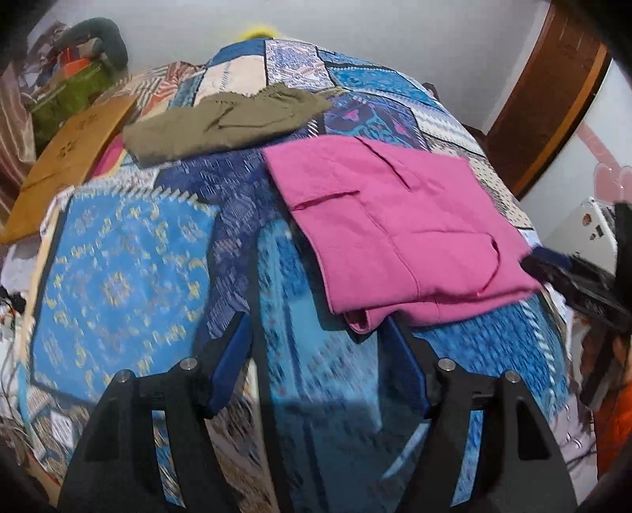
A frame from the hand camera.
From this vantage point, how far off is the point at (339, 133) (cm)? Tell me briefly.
About 31.0 centimeters.
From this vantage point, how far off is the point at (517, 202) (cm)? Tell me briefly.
About 38.5 centimeters.
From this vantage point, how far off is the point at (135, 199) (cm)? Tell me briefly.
About 19.6 centimeters.
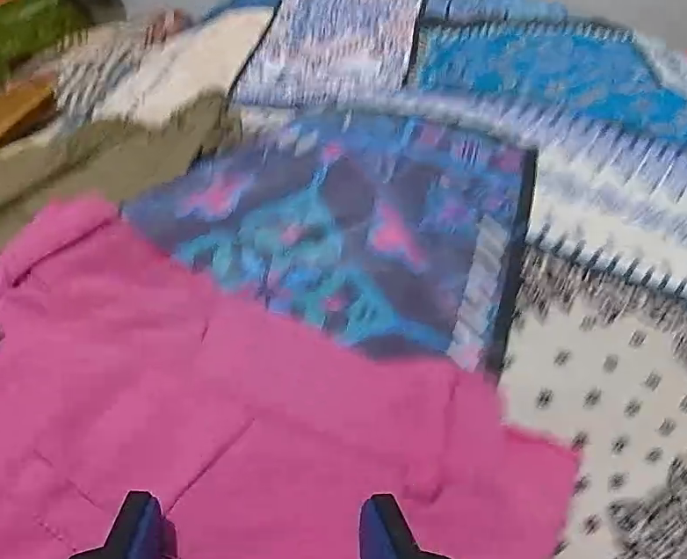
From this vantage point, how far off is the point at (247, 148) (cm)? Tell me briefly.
About 29.3 centimeters.
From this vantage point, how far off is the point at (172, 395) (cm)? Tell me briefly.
About 15.5 centimeters.
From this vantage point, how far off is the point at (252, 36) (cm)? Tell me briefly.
About 57.1 centimeters.
